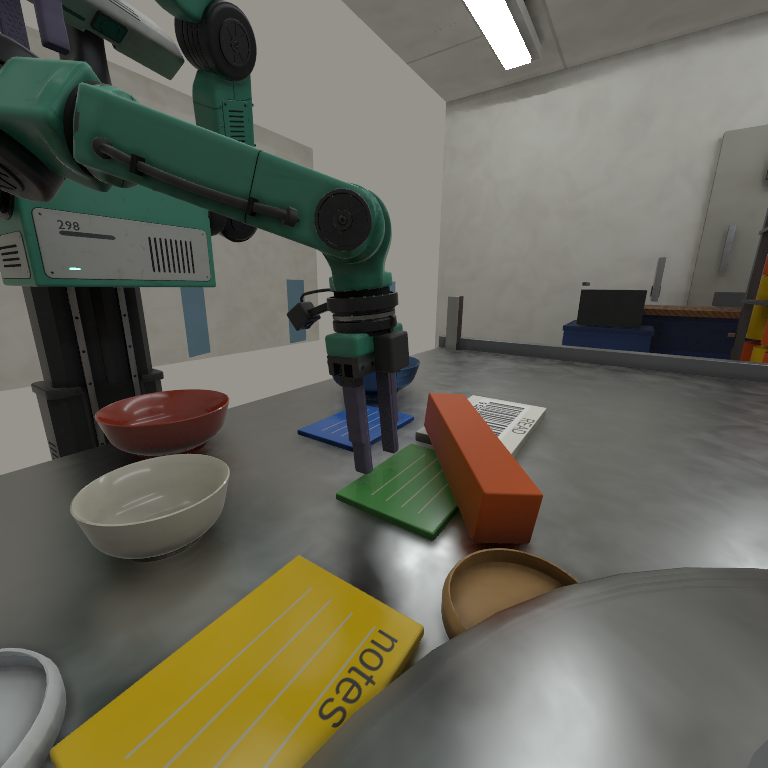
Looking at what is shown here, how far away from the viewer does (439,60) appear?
3.837m

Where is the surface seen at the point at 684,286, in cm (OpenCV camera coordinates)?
(310.3, -100.7, 378.2)

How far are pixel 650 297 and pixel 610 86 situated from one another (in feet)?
7.359

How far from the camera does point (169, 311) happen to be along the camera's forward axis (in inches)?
193.04

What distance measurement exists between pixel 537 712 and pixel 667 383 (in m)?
0.904

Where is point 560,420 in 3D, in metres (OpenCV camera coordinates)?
(0.288, 0.059, 0.597)

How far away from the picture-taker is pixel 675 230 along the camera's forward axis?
3.730 metres

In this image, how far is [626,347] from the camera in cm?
283.1

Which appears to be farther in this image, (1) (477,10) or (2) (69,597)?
(1) (477,10)

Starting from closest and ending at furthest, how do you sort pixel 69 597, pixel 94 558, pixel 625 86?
1. pixel 69 597
2. pixel 94 558
3. pixel 625 86

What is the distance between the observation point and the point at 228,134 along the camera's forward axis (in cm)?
61.4

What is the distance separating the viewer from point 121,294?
695 millimetres

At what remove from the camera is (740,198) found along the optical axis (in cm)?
336.0

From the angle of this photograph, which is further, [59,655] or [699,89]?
[699,89]

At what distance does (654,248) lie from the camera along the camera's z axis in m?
3.852

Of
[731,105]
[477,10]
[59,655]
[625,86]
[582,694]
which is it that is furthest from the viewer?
[625,86]

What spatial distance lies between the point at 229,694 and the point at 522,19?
4469 millimetres

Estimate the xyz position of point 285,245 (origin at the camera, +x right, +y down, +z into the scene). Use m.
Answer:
(-1.698, -2.388, 6.316)

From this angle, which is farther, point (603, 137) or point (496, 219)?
point (496, 219)

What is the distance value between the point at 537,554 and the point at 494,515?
4.8 cm

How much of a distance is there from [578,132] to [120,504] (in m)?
5.225

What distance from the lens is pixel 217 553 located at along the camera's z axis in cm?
29.4

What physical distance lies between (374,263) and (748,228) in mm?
4731
